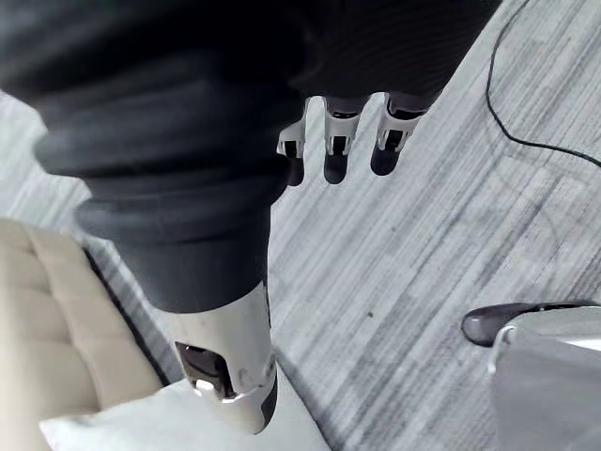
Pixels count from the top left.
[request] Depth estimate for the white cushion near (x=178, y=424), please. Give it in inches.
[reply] 17.1
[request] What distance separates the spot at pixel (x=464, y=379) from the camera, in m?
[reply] 0.484
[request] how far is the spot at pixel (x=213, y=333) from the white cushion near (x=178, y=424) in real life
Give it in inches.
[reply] 19.1
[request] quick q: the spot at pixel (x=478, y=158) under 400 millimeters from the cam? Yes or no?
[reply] no
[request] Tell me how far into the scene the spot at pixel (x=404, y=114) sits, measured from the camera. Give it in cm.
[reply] 12.3
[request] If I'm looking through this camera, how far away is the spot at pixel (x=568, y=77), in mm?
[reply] 537
